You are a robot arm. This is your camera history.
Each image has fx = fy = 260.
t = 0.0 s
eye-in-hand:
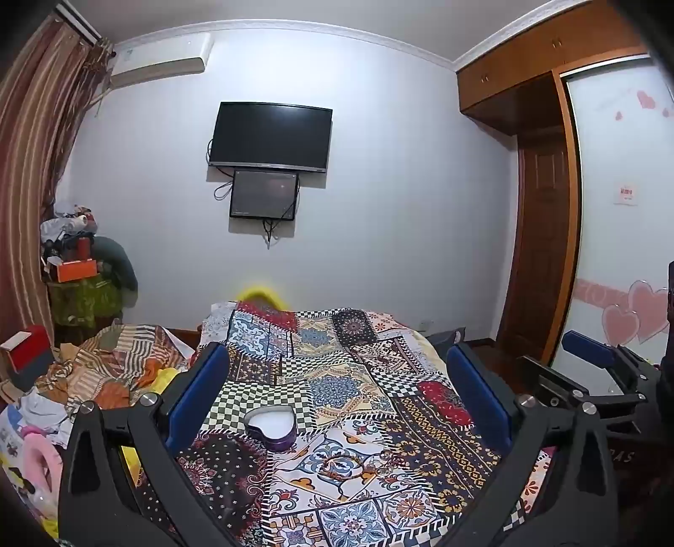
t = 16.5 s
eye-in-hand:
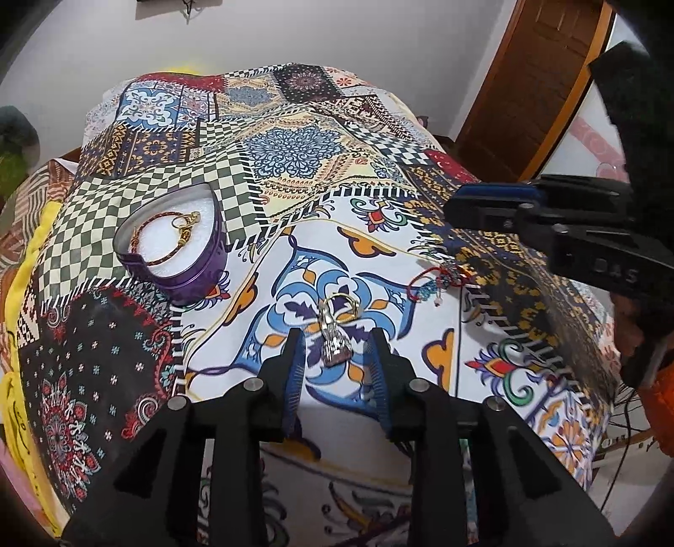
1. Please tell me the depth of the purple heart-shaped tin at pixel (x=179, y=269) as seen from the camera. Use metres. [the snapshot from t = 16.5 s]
0.15 metres
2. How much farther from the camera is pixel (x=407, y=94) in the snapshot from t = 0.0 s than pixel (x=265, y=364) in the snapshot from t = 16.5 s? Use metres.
1.45 metres
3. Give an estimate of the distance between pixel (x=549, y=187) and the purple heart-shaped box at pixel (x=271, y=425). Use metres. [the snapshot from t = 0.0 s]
2.30 metres
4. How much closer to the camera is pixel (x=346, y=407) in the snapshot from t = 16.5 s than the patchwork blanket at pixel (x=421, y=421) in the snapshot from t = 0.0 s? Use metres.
0.33 metres
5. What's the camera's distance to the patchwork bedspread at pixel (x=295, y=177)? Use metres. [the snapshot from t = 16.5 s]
0.25 metres
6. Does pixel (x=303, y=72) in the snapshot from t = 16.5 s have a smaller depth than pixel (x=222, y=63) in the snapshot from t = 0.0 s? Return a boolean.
True
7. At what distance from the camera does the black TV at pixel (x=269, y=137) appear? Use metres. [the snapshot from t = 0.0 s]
1.36 metres
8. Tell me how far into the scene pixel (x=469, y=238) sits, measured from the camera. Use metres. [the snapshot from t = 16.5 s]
0.22 metres
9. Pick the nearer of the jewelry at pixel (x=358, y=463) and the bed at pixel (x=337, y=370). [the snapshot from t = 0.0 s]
The jewelry
